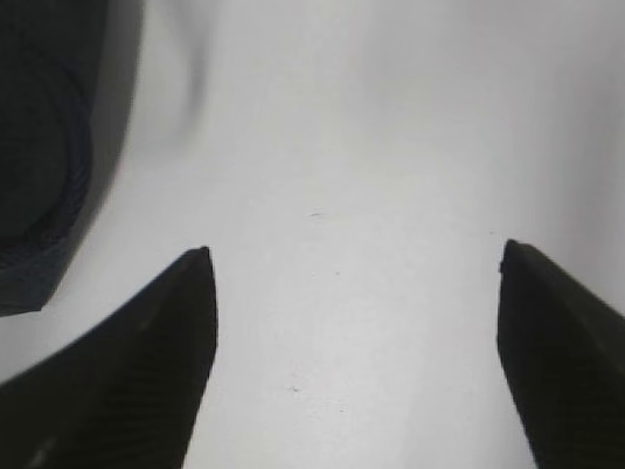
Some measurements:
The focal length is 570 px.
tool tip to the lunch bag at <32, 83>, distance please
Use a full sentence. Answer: The distance separating the lunch bag at <32, 83> from the fingertips is 223 millimetres.
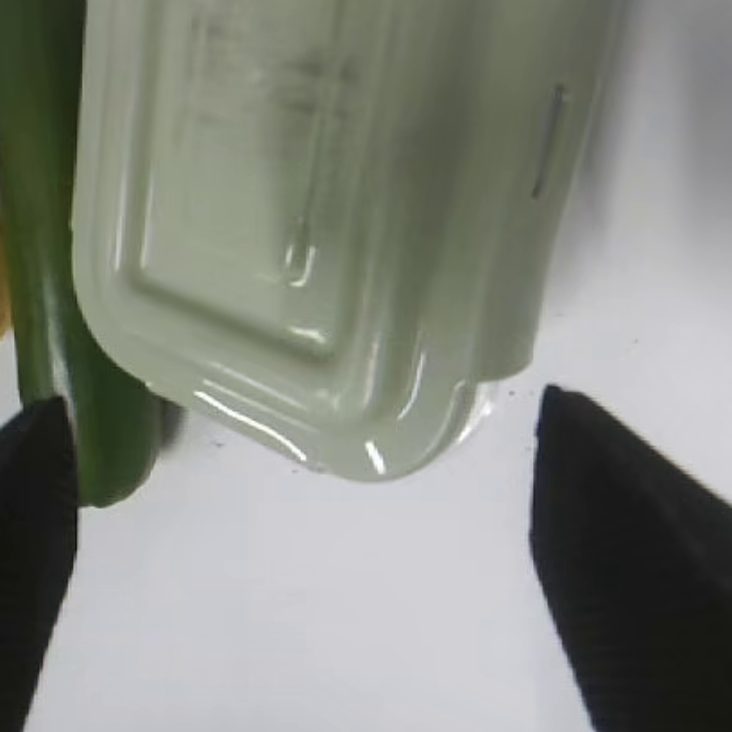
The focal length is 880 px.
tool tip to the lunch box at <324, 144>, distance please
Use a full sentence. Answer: The distance separating the lunch box at <324, 144> from the fingertips is 58 millimetres.
